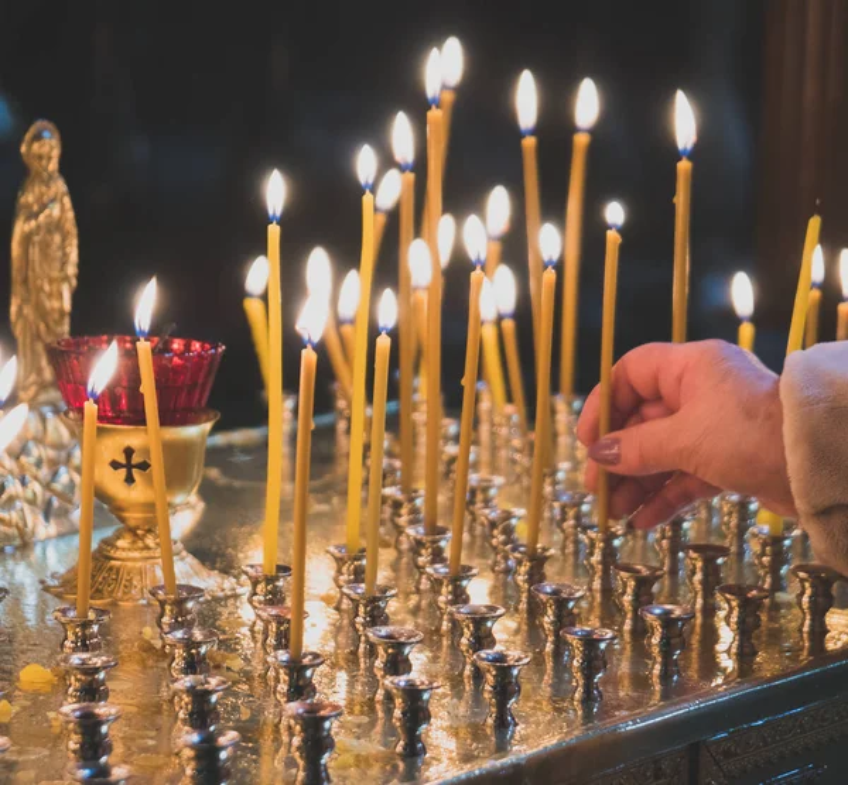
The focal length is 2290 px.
1. how wide is the golden statue figurine, more than 0.06 ft?
yes
2. how long is the golden statue figurine actually, not in the image
0.6 ft
3. Figure out the length of the lit candle at x=433, y=295.
0.9 ft
4. Which has the larger depth value, the metal candle socket at x=411, y=712 or the golden statue figurine?
the golden statue figurine
